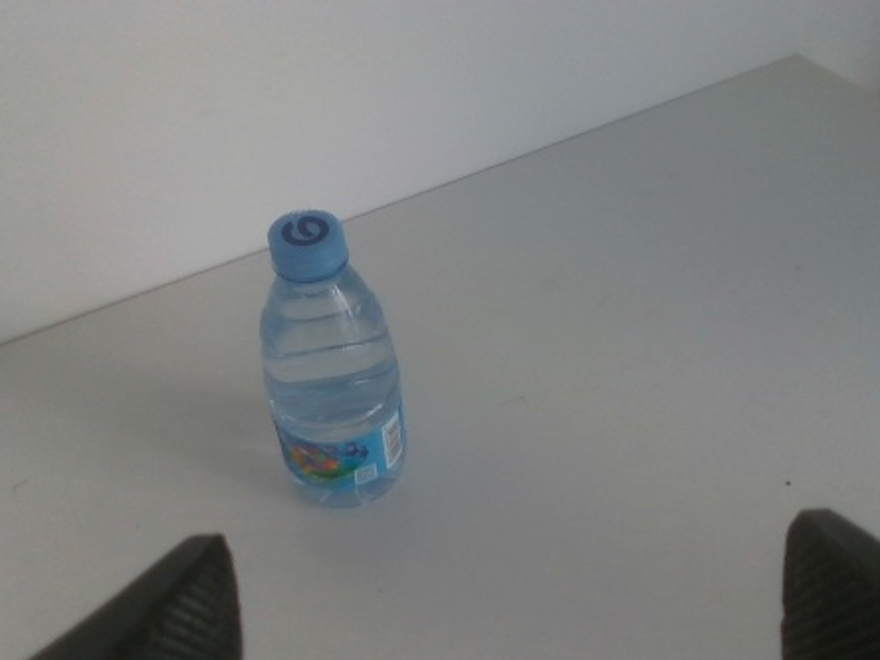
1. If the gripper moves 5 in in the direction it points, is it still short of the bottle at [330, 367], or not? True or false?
True.
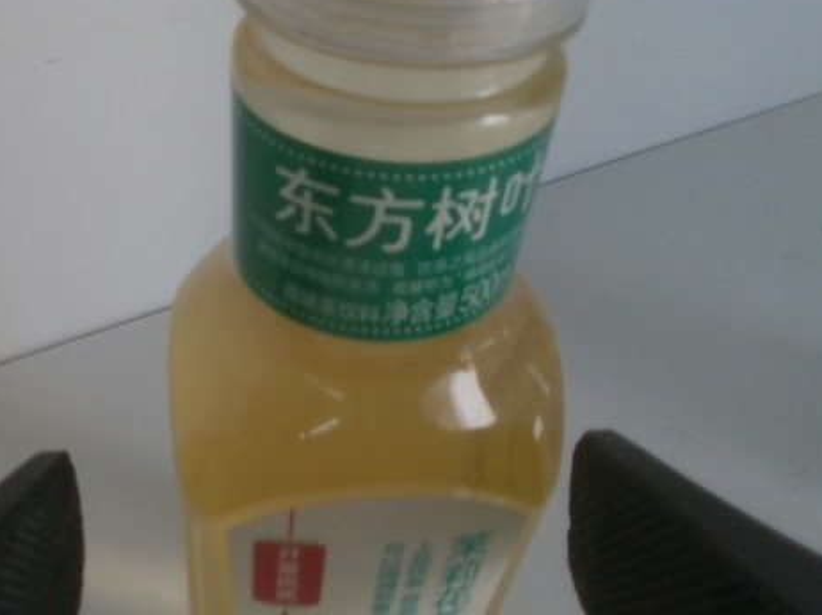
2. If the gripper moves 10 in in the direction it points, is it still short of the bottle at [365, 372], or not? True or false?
False.
